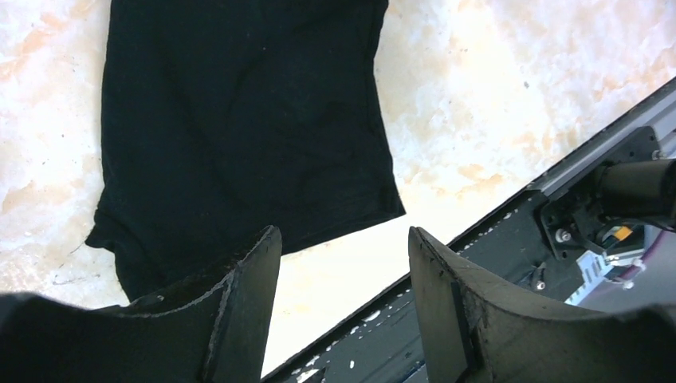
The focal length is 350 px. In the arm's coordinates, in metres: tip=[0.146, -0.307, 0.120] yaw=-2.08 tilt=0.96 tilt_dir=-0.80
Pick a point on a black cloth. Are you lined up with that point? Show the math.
Black cloth: pixel (245, 148)
Going straight down, the gripper lands at: (289, 223)
Gap right in the image ≈ -0.031 m
Gap up in the image ≈ 0.051 m
Image right, in the arm's axes = (cos(yaw), sin(yaw)) = (cos(-2.08), sin(-2.08)) = (-0.487, -0.873)
Image up, in the arm's axes = (-sin(yaw), cos(yaw)) = (0.873, -0.487)
Move = gap right × image right + gap up × image up = -0.031 × (-0.487, -0.873) + 0.051 × (0.873, -0.487) = (0.060, 0.002) m
Target = tip + move = (0.146, -0.307) + (0.060, 0.002) = (0.206, -0.305) m
Length of the move = √(0.060² + 0.002²) = 0.060 m
Lined up (within 0.02 m)? 0.060 ≥ 0.02, so no
